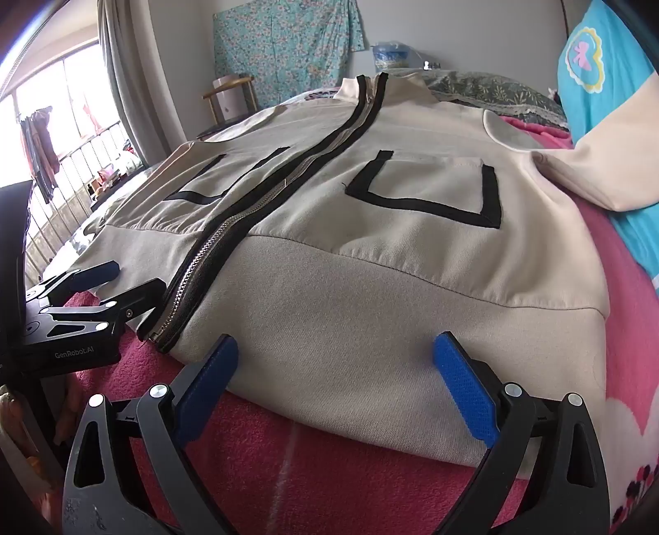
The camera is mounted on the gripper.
How far does the spot at pixel (137, 396) lie from the point of view of this shot, in centimetres?
Answer: about 9.8 centimetres
what depth is the spot at pixel (494, 187) at
Report lengths in centimetres.
Answer: about 17.7 centimetres
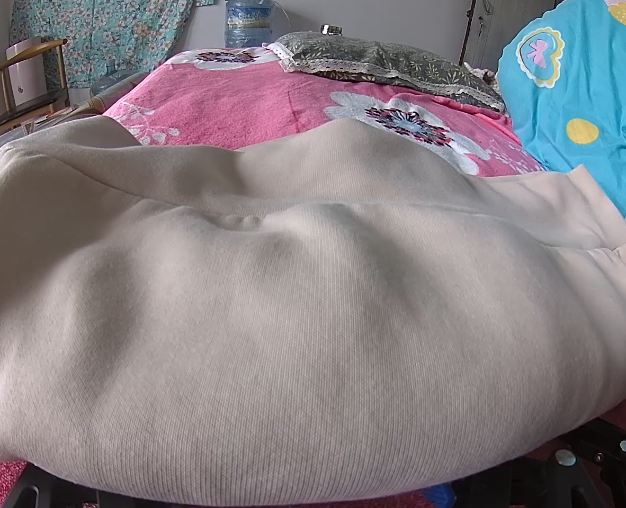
How far does the spot at pixel (187, 163) lie from the point of view of this shot, in centimetres?
Answer: about 13.8 centimetres
what depth is the spot at pixel (445, 245) at
Report lengths in centimetres.
Answer: about 9.1 centimetres
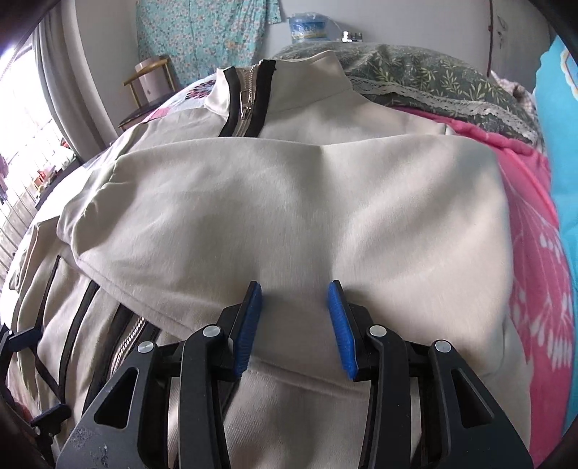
How far does the spot at pixel (405, 64) lie from the point of view of this shot, in centimetres?
Answer: about 22.9 centimetres
what depth is the spot at pixel (312, 288) at
Report lengths in centimetres.
Answer: about 11.1 centimetres
